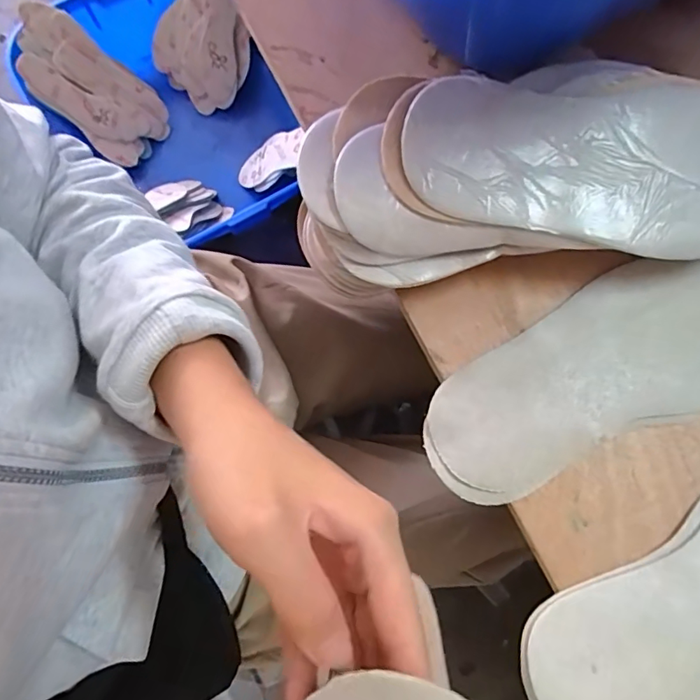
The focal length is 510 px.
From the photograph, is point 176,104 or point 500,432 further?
point 176,104

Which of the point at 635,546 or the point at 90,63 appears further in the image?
the point at 90,63

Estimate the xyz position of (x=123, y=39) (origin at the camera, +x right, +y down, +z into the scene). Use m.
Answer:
(-0.461, -0.634, 1.107)

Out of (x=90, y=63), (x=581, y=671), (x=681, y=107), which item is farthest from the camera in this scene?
(x=90, y=63)

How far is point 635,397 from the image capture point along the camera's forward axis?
0.30 m

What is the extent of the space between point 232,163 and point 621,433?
1.02 m

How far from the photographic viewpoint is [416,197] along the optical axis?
0.29m

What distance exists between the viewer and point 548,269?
0.32m

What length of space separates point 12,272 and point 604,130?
0.996 ft

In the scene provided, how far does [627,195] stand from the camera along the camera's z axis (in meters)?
0.29

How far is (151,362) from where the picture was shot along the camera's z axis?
223 mm

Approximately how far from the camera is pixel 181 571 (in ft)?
1.18

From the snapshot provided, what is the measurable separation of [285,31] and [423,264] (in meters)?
0.21

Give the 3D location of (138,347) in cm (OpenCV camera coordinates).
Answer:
(-9.1, 0.0, 22.3)

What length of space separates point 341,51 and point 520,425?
0.29 m

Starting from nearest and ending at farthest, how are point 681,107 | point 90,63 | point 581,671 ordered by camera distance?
point 581,671 → point 681,107 → point 90,63

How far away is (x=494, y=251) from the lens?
0.982 feet

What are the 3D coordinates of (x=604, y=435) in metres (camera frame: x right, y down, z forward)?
(0.153, 0.052, 0.296)

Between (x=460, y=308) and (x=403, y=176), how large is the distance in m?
0.09

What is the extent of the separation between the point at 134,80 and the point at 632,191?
110.6 centimetres

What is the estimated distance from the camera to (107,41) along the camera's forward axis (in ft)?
3.60

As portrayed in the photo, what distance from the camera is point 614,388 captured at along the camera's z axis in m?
0.30
